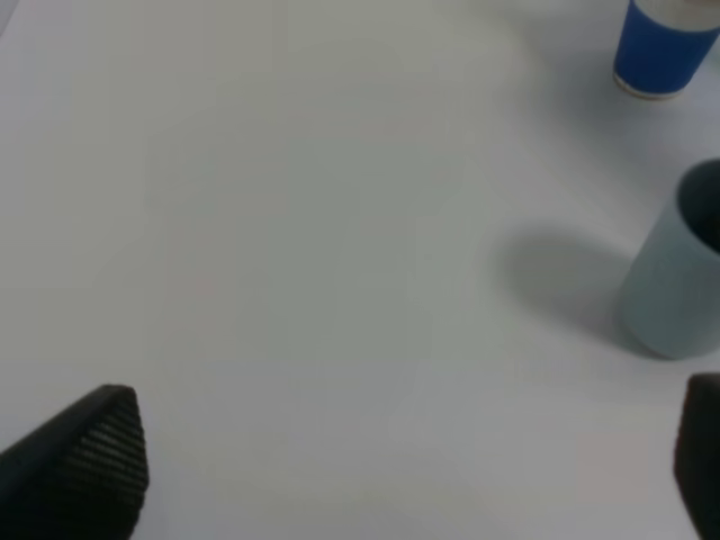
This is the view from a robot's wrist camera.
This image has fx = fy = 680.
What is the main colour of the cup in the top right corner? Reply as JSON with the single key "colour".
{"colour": "blue"}

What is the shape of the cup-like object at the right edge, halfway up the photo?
roughly cylindrical

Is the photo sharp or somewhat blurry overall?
The photo is somewhat blurry, with soft edges and little fine detail.

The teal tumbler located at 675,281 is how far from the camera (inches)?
13.5

